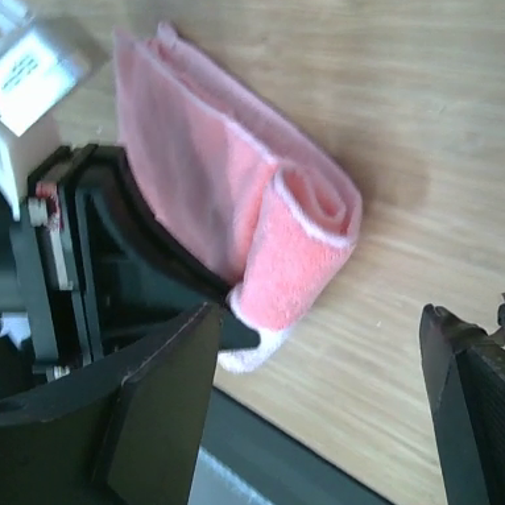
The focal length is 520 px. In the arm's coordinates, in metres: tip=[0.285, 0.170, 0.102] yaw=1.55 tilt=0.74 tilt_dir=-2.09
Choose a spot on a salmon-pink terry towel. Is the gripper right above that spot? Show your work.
Salmon-pink terry towel: at (241, 189)
Going straight down, the gripper lands at: (461, 204)
Offset right in the image ≈ -0.103 m
Offset up in the image ≈ -0.015 m (measured parallel to the ground, though from here the point appears above the landing spot)
Image right, in the arm's axes = (cos(yaw), sin(yaw)) = (cos(1.55), sin(1.55)) = (0.021, 1.000)
Image up, in the arm's axes = (-sin(yaw), cos(yaw)) = (-1.000, 0.021)
Move = offset right × image right + offset up × image up = -0.103 × (0.021, 1.000) + (-0.015) × (-1.000, 0.021) = (0.013, -0.103) m
New position = tip + move = (0.285, 0.170) + (0.013, -0.103) = (0.298, 0.067) m
Length of the move = √(0.013² + (-0.103)²) = 0.104 m
Lined up (within 0.02 m)? 0.104 ≥ 0.02, so no
